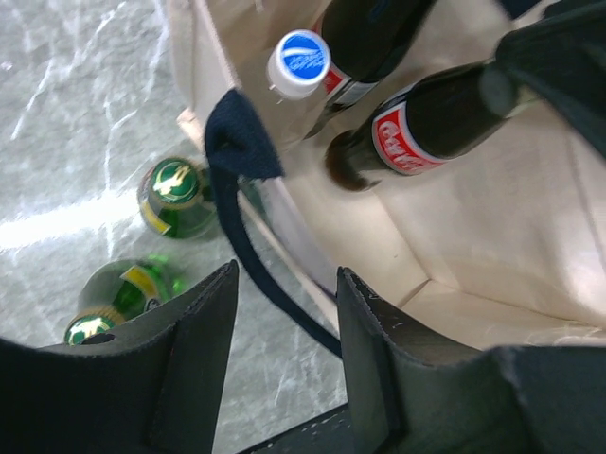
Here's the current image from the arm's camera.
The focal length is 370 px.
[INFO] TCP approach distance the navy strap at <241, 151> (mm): 32
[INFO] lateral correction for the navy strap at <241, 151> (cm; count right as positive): -1.7
